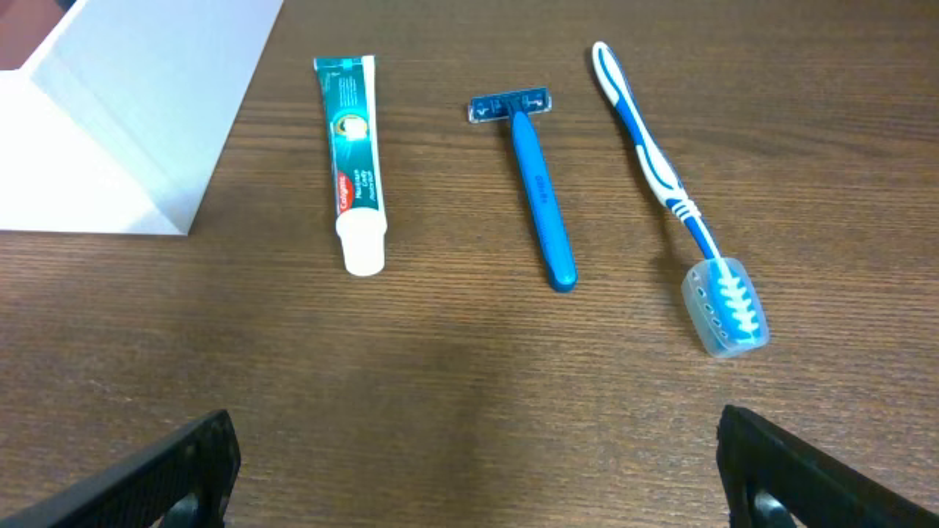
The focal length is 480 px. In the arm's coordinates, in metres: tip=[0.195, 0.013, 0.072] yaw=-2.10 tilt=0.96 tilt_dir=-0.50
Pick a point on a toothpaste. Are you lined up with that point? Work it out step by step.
Toothpaste: pixel (346, 72)
Where the gripper would land if it went straight down: (474, 482)
Offset right in the image ≈ -0.070 m
Offset up in the image ≈ 0.206 m
Image right, in the arm's axes = (cos(yaw), sin(yaw)) = (cos(-2.10), sin(-2.10)) = (-0.505, -0.863)
Image up, in the arm's axes = (-sin(yaw), cos(yaw)) = (0.863, -0.505)
Move = offset right · image right + offset up · image up = -0.070 · (-0.505, -0.863) + 0.206 · (0.863, -0.505) = (0.213, -0.044) m
New position = tip + move = (0.195, 0.013) + (0.213, -0.044) = (0.408, -0.031) m
Length of the move = √(0.213² + (-0.044)²) = 0.217 m
Lined up (within 0.02 m)? 0.217 ≥ 0.02, so no
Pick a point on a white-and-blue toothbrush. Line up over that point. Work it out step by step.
White-and-blue toothbrush: pixel (722, 301)
Where the gripper would land if it went straight down: (474, 482)
Offset right in the image ≈ 0.092 m
Offset up in the image ≈ 0.058 m
Image right, in the arm's axes = (cos(yaw), sin(yaw)) = (cos(-2.10), sin(-2.10)) = (-0.505, -0.863)
Image up, in the arm's axes = (-sin(yaw), cos(yaw)) = (0.863, -0.505)
Move = offset right · image right + offset up · image up = 0.092 · (-0.505, -0.863) + 0.058 · (0.863, -0.505) = (0.004, -0.109) m
New position = tip + move = (0.195, 0.013) + (0.004, -0.109) = (0.199, -0.096) m
Length of the move = √(0.004² + (-0.109)²) = 0.109 m
Lined up before moving (within 0.02 m)? 0.109 ≥ 0.02, so no
